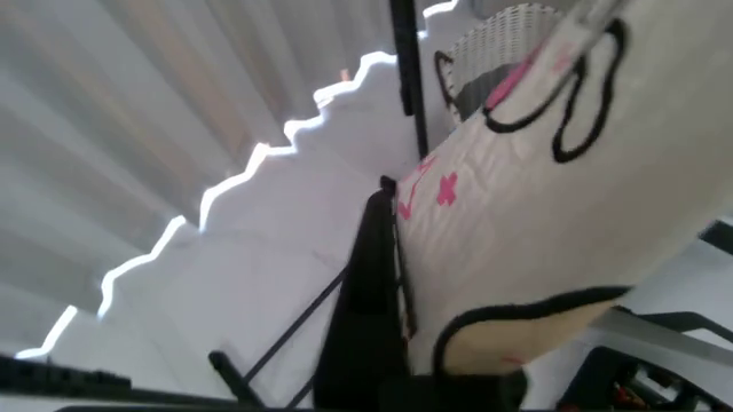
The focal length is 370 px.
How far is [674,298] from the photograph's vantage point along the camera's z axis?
0.937 metres

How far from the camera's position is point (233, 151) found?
4.080ft

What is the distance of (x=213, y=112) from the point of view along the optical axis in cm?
112.6

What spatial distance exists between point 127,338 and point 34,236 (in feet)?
1.248

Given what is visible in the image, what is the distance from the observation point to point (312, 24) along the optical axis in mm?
1216

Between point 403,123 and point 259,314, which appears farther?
point 403,123

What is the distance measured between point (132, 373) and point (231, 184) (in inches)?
25.30

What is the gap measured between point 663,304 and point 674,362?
40.1cm

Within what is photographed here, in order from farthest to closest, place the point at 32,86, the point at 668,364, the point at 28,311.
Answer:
the point at 28,311 → the point at 32,86 → the point at 668,364

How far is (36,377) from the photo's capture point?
444 millimetres

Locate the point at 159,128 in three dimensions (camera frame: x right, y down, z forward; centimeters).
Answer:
(-56.9, -22.2, 102.3)

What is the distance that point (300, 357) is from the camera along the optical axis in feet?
3.259

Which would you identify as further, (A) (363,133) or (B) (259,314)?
(A) (363,133)

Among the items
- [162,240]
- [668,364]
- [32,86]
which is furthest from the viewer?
[162,240]

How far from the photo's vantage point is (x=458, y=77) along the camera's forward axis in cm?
92.8

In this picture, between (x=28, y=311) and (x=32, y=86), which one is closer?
(x=32, y=86)

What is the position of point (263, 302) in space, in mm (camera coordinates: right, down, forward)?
(-295, 279, 1090)

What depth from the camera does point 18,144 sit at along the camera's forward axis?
801 mm

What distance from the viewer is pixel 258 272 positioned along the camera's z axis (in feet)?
3.743

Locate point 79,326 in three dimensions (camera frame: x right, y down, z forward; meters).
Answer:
(-0.871, 0.363, 1.120)

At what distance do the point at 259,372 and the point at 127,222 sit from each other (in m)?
0.597

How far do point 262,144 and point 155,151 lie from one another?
1.227 ft

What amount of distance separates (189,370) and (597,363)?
3.248 ft
